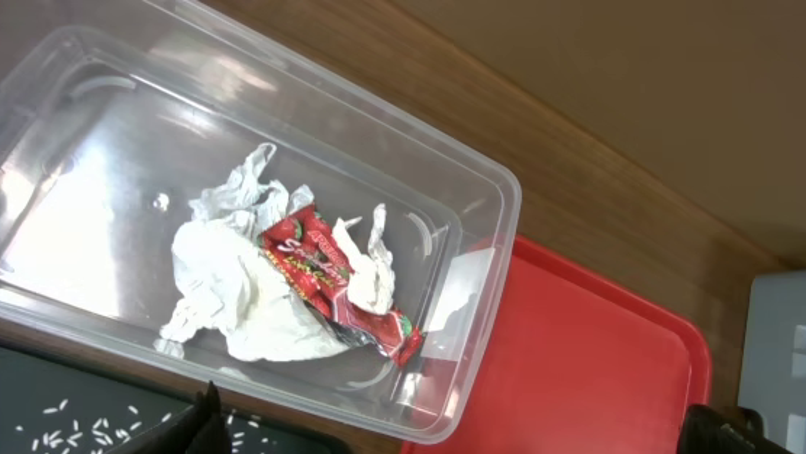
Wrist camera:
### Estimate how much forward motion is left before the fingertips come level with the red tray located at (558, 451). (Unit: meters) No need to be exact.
0.23 meters ahead.

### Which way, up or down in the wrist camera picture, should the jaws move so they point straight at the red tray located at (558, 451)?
Down, in its own frame.

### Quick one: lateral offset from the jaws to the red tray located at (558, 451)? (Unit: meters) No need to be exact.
0.09 meters to the right or so.

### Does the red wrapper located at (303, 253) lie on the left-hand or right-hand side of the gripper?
Easy: left.

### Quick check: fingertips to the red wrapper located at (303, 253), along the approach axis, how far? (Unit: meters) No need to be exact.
Close to 0.23 meters.

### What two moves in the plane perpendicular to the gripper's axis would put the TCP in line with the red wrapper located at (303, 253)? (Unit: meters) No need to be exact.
It's 0.11 meters to the left and 0.07 meters down.

